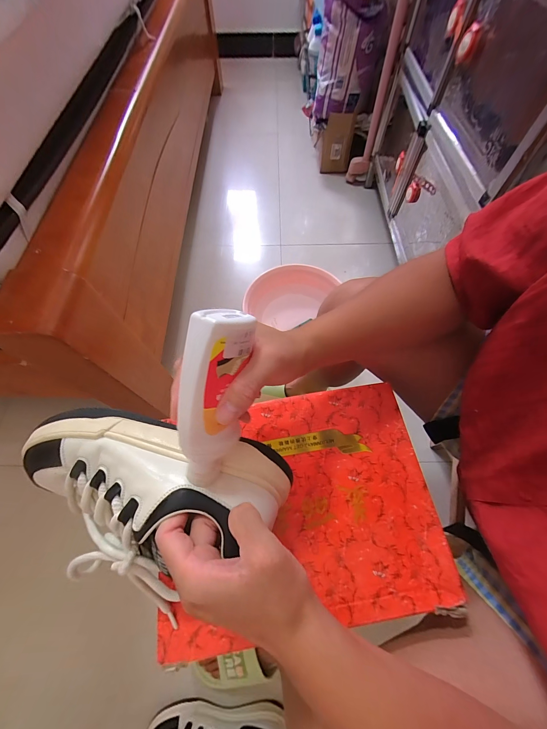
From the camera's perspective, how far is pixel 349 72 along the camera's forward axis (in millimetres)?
978

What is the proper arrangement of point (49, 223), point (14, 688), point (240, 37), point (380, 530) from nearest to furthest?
point (380, 530) → point (49, 223) → point (14, 688) → point (240, 37)

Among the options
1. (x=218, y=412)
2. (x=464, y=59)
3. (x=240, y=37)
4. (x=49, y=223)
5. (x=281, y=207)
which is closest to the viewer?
(x=218, y=412)

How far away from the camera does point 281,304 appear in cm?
92.0

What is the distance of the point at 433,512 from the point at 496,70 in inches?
29.46

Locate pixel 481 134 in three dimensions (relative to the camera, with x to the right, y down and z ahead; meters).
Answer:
(0.405, -0.447, 0.536)

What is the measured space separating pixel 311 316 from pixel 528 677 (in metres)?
0.82

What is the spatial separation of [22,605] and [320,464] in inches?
42.41

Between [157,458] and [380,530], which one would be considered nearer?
[157,458]

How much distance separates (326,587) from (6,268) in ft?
1.96

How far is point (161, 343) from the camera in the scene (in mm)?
739

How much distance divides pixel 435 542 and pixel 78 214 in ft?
2.36

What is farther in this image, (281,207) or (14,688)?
(281,207)

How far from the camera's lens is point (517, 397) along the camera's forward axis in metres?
0.25

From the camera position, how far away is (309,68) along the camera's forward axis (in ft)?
4.07

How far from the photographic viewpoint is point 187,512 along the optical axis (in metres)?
0.21

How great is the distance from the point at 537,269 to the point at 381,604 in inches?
12.54

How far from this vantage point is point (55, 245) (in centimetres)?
46.6

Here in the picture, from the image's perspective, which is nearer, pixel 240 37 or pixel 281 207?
pixel 281 207

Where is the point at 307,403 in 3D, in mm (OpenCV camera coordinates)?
(42, 48, 339)

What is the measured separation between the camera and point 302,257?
115.2cm

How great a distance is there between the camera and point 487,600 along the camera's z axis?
0.29 m

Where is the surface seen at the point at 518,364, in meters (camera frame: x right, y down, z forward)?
(0.207, 0.000, 0.233)
